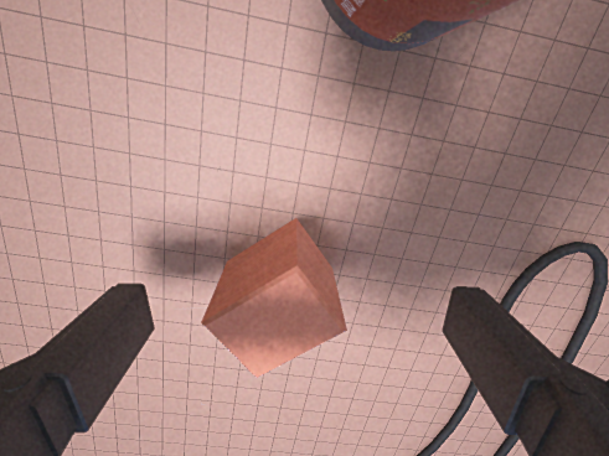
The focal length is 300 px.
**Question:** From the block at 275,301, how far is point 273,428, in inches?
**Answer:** 5.3 inches

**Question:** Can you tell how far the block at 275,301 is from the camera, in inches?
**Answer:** 3.7 inches

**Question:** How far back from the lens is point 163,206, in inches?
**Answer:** 4.9 inches

